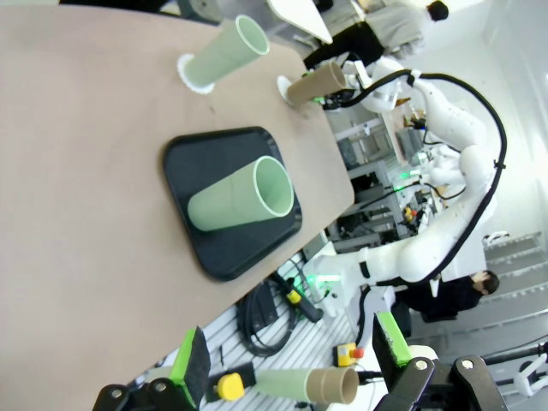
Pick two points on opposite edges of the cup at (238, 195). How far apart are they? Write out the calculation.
Real size ≈ 7.2 cm
Opposite edges: (227, 176), (253, 221)
Size in the image = sqrt((253 - 227)^2 + (221 - 176)^2) = 52 px
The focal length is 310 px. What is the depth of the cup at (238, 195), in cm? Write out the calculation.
Distance from the camera = focal length * real size / size in the image = 310 * 7.2 / 52 = 42.9 cm
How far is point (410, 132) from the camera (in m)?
2.197
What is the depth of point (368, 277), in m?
0.934
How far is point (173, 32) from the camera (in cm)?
56.3
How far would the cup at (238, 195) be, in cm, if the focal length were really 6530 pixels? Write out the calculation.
Distance from the camera = focal length * real size / size in the image = 6530 * 7.2 / 52 = 904.2 cm
